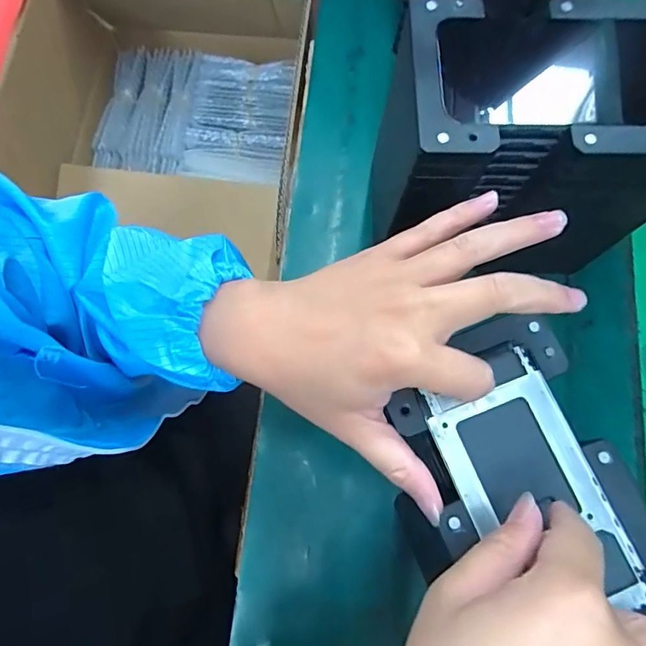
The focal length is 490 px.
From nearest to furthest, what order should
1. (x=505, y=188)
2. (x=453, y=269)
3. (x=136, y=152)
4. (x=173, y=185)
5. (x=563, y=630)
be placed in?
(x=563, y=630) < (x=453, y=269) < (x=505, y=188) < (x=173, y=185) < (x=136, y=152)

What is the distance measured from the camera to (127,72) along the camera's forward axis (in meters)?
0.725

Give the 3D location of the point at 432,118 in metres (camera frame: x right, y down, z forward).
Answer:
(0.061, -0.114, 0.278)

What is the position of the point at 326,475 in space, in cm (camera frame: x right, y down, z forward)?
(0.3, 12.5, 39.4)

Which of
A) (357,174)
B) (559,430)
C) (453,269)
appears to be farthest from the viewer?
(357,174)

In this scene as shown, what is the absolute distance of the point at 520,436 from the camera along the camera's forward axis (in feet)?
0.932

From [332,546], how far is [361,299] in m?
0.227

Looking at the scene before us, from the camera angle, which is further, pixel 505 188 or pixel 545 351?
pixel 505 188

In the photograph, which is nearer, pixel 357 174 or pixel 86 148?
pixel 357 174

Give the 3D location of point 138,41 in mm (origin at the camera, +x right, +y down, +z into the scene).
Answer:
(-276, -420, 729)

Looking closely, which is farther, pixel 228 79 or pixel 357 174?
pixel 228 79

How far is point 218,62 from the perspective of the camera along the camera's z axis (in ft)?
2.393

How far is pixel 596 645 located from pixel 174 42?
32.92 inches

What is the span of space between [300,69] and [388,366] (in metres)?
0.386

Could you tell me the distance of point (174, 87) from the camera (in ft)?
2.355

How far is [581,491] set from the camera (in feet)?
0.907

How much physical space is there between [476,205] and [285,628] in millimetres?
315

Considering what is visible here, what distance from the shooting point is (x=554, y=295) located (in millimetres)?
239

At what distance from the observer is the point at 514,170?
1.057ft

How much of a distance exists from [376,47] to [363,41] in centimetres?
1.5

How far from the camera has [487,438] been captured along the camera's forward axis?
282 millimetres

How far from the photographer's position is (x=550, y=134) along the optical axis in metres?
0.290

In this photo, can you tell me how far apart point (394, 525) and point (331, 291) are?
220 millimetres
